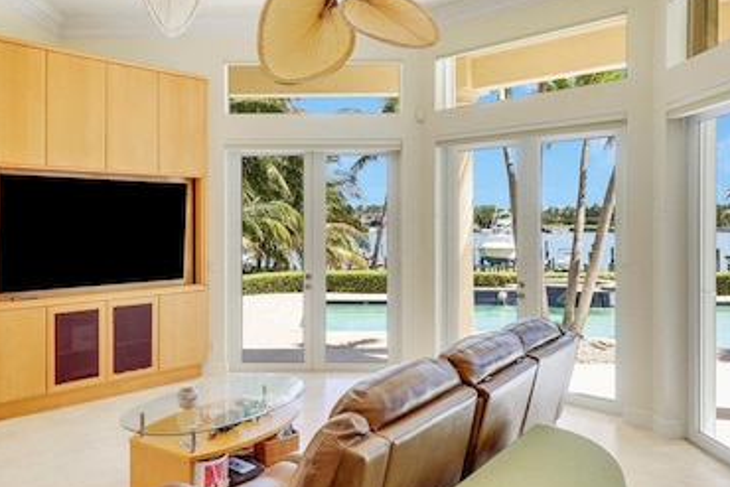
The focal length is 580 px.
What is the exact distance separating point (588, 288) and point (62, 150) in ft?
13.9

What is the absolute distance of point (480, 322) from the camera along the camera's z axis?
5.27 m

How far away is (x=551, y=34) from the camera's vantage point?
4637mm

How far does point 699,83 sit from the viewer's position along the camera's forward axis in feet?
11.9

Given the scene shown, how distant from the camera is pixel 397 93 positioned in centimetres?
552

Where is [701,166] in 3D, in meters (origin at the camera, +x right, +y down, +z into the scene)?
(2.16, -0.50, 3.87)

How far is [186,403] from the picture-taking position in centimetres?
307

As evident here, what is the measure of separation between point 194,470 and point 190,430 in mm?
178

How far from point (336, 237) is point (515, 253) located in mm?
1687

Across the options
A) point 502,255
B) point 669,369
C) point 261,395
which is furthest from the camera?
point 502,255

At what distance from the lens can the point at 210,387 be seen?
11.9 feet

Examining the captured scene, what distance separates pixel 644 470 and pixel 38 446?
146 inches

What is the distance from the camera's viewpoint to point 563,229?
4731 mm

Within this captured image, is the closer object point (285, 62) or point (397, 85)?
point (285, 62)

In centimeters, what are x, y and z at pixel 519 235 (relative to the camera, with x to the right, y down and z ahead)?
(127, -7, 490)

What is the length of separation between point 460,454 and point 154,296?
12.4ft

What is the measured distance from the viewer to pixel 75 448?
3.63 meters

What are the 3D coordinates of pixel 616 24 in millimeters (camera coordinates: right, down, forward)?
(1870, -1638, 4447)

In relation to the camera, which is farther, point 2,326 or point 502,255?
point 502,255

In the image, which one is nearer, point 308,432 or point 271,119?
point 308,432

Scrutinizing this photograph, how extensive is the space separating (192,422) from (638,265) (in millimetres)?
3192

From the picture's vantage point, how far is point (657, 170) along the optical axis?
4.09 meters

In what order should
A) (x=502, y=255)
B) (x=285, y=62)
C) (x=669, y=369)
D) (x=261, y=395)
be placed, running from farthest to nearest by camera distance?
(x=502, y=255) > (x=669, y=369) > (x=261, y=395) > (x=285, y=62)
